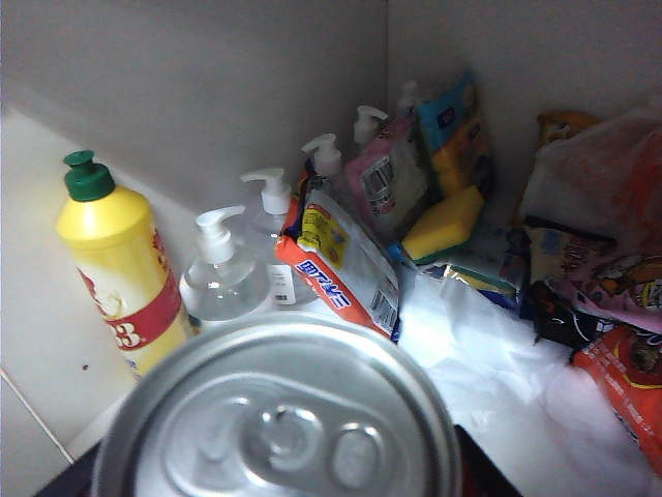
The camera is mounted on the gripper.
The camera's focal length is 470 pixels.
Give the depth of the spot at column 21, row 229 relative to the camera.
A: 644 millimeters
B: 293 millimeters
B
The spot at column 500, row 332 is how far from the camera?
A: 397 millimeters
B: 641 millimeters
A
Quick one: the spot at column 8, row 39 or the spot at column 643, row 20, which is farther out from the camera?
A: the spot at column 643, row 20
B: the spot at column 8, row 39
A
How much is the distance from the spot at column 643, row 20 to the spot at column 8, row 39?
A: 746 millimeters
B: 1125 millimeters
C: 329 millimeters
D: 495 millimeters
D
